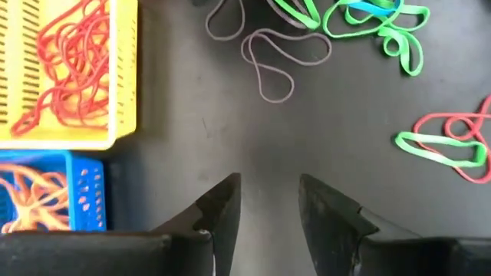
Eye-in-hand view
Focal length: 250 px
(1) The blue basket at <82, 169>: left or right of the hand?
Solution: left
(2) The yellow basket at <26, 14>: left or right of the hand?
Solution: left
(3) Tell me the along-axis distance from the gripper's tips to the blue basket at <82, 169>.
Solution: ~7.4 centimeters
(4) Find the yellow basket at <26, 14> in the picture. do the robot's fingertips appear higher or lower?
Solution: lower
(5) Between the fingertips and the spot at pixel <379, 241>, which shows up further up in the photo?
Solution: the fingertips
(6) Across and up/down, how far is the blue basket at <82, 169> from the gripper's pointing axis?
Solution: left by 13.8 centimeters, down by 3.0 centimeters
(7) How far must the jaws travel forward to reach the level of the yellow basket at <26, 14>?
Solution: ~14.5 centimeters
